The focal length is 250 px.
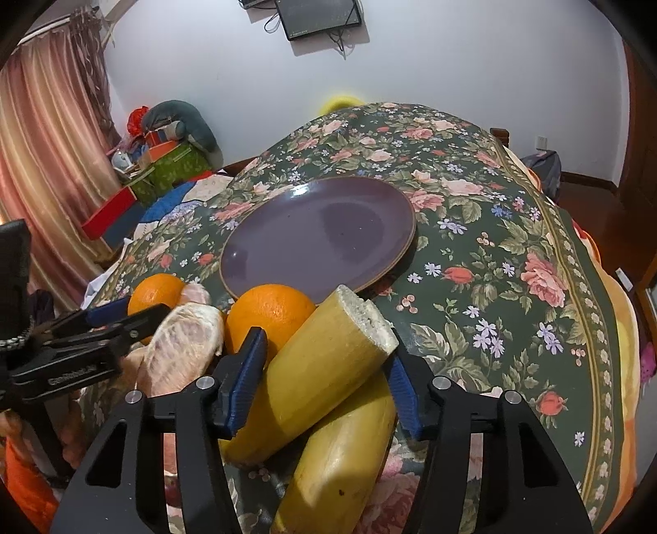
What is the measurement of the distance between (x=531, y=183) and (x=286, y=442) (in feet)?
1.428

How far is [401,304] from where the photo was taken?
0.168 m

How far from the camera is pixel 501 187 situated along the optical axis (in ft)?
0.856

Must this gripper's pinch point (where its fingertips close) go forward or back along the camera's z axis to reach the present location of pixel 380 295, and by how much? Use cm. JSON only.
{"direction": "forward", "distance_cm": 5.1}

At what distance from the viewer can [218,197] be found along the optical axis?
0.380 metres

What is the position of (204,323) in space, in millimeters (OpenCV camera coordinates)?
(-62, 27, 124)

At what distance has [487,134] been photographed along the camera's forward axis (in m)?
0.405

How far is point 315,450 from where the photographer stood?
9.3cm

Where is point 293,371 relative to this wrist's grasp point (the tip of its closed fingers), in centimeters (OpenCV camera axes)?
(-1.2, 0.2, -3.6)

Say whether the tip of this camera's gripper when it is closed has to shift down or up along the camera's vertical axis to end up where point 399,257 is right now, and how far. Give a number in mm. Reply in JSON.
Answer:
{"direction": "up", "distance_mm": 47}

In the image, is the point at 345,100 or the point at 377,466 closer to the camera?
the point at 377,466

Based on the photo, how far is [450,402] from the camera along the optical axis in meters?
0.063

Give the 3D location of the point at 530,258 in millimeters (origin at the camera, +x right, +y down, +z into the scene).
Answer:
(194, -13, 176)

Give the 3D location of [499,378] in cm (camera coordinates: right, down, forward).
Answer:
(11.0, 6.5, 11.7)

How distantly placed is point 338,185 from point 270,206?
8.8cm

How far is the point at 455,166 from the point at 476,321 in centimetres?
26.9

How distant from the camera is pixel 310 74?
1.086m

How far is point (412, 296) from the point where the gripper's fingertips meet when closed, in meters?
0.078

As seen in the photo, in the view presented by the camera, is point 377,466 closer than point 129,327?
Yes

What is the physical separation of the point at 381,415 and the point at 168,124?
6.039 feet

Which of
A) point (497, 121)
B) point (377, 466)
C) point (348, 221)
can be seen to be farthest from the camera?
point (497, 121)

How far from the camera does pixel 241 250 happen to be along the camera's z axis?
26.1 centimetres

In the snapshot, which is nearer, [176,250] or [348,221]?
[348,221]

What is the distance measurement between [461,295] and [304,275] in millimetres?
130

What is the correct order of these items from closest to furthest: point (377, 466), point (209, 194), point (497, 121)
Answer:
point (377, 466) → point (209, 194) → point (497, 121)

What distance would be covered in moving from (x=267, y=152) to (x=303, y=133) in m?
0.120

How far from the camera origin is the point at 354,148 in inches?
16.57
